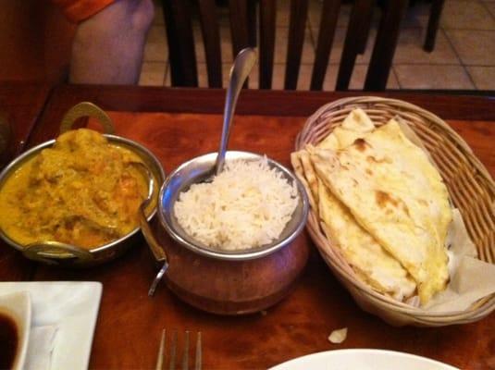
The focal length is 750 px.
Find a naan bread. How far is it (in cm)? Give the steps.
Pixel: (347, 224)
Opposite edges: (323, 141), (399, 300)
Apparent span = sqrt((399 - 323)^2 + (300 - 141)^2) = 176 px
Physical span: about 13.5 cm
Distance from the camera = focal length * physical span / apparent span = 750 * 13.5 / 176 = 57.5 cm
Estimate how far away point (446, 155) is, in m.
0.662
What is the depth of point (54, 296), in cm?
53.8
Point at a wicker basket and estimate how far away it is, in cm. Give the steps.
Pixel: (457, 182)
Opposite edges: (385, 99), (448, 323)
Apparent span = sqrt((448 - 385)^2 + (323 - 99)^2) = 233 px
Physical span: about 19.4 cm
Distance from the camera = focal length * physical span / apparent span = 750 * 19.4 / 233 = 62.4 cm
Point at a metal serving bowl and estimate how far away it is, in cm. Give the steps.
Pixel: (222, 266)
Opposite edges: (159, 203), (287, 292)
Apparent span = sqrt((287 - 159)^2 + (292 - 203)^2) = 156 px
Physical span: about 10.9 cm
Distance from the camera = focal length * physical span / apparent span = 750 * 10.9 / 156 = 52.4 cm
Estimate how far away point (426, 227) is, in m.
0.602
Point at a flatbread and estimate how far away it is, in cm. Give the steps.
Pixel: (387, 205)
Opposite edges: (344, 150), (444, 287)
Apparent span = sqrt((444 - 344)^2 + (287 - 150)^2) = 170 px
Physical span: about 13.4 cm
Distance from the camera = focal length * physical span / apparent span = 750 * 13.4 / 170 = 59.1 cm
